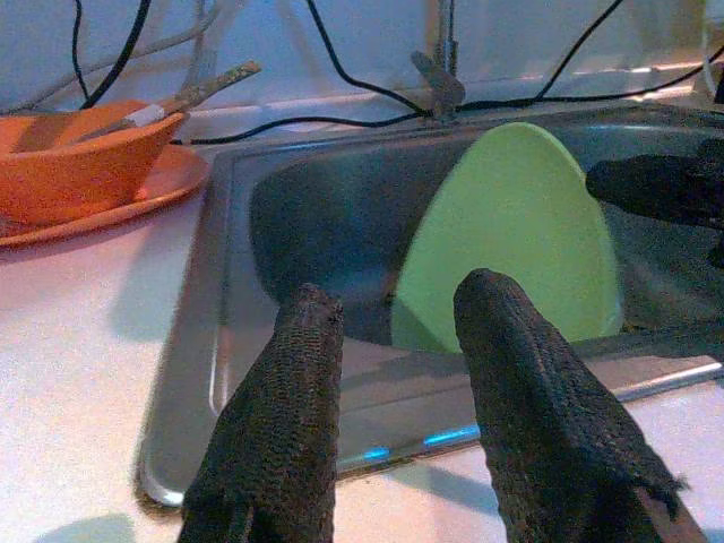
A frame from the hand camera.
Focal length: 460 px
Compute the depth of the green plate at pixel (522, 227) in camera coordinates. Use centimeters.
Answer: 30.2 cm or so.
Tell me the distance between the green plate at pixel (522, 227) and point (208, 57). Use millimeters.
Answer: That's roughly 369 mm.
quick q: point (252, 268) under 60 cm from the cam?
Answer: yes
